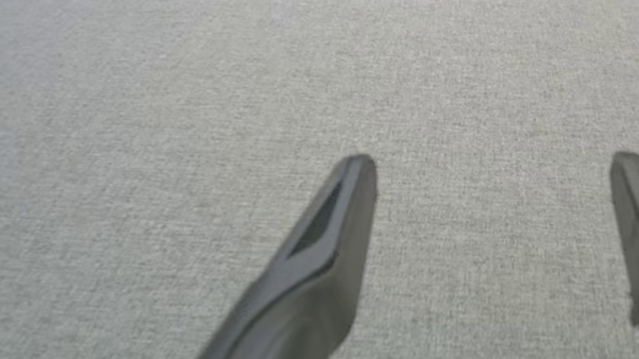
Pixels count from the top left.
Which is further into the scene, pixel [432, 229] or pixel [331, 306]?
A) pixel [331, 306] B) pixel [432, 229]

B

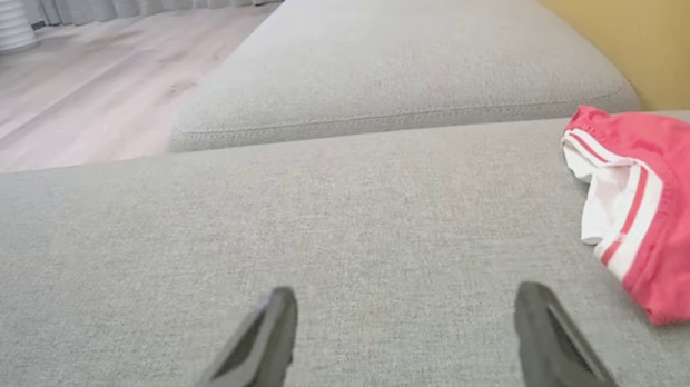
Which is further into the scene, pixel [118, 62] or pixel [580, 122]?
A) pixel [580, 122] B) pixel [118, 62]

B

